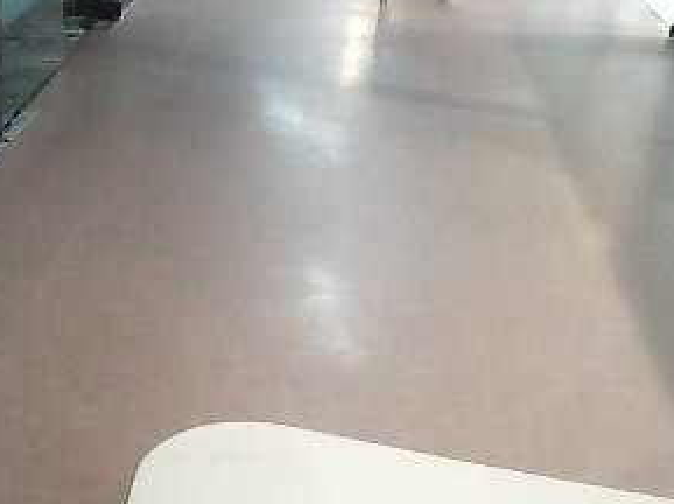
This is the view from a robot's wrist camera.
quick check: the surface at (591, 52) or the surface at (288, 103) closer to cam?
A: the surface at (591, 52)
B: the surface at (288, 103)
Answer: B: the surface at (288, 103)
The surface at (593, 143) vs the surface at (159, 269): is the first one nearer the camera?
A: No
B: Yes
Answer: A: No
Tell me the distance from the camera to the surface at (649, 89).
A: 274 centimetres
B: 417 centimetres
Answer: B: 417 centimetres
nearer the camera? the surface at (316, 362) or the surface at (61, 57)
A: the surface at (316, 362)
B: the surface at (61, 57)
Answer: A: the surface at (316, 362)
